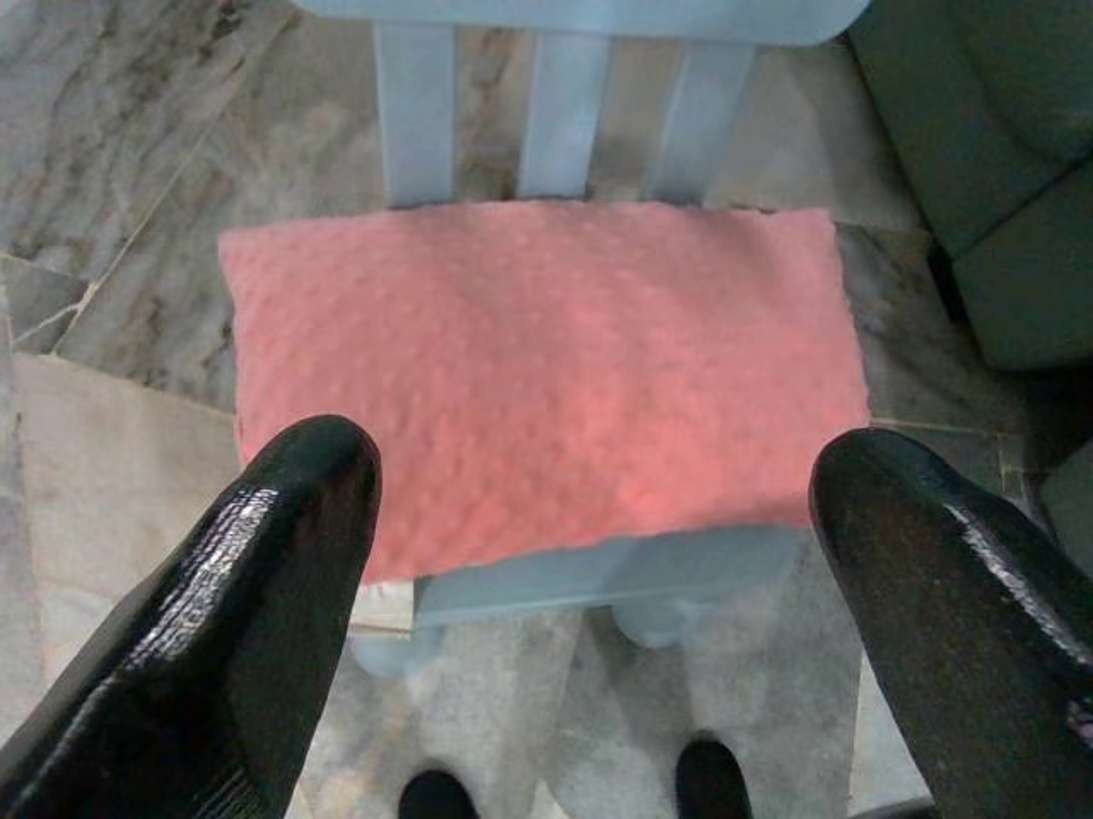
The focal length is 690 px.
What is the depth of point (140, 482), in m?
0.696
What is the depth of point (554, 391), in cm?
38.4
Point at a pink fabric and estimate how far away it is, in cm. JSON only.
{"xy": [571, 374], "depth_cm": 38.8}
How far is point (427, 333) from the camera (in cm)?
38.6
